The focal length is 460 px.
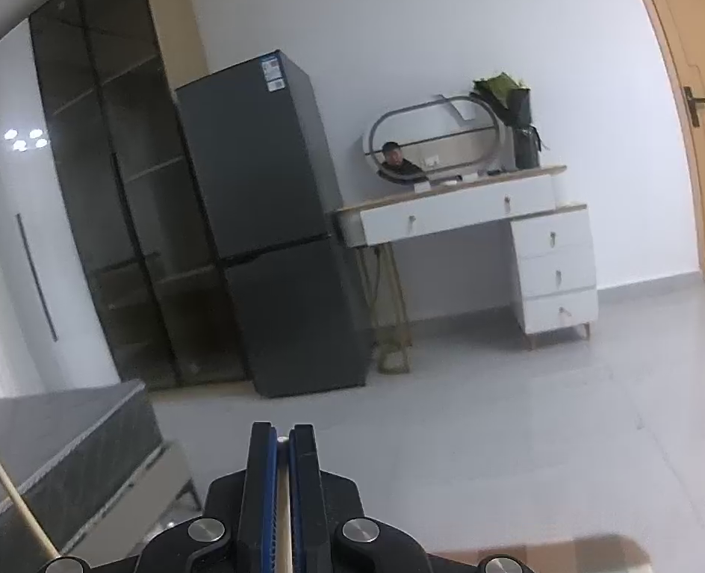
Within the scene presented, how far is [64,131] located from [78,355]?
4.000 feet

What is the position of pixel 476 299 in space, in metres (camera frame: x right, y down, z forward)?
(0.625, 0.061, 2.249)

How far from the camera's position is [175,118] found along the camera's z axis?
5.888 ft

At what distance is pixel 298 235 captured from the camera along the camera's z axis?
5.722 feet

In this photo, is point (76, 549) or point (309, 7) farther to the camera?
point (309, 7)

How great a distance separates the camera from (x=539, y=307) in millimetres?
1748

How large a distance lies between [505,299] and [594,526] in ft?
4.837

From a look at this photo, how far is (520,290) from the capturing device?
1759 mm

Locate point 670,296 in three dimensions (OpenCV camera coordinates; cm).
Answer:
(165.5, 2.0, 196.5)

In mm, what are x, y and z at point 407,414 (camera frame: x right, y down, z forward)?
(200, 446, 1569)

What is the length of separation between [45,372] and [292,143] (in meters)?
1.992

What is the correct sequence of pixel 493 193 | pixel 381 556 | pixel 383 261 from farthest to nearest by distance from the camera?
pixel 383 261
pixel 493 193
pixel 381 556

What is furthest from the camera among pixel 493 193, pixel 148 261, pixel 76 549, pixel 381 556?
pixel 148 261

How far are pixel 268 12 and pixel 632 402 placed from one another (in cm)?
232.2

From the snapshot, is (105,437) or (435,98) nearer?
(105,437)

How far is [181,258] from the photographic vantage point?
6.378 feet

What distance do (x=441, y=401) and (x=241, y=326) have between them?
865 millimetres

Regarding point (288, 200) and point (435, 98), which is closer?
point (288, 200)

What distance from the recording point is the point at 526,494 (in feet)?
3.358

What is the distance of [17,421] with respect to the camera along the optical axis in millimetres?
1019

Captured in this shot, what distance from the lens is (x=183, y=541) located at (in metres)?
0.069

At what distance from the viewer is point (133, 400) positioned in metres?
1.062

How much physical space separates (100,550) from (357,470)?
0.768m
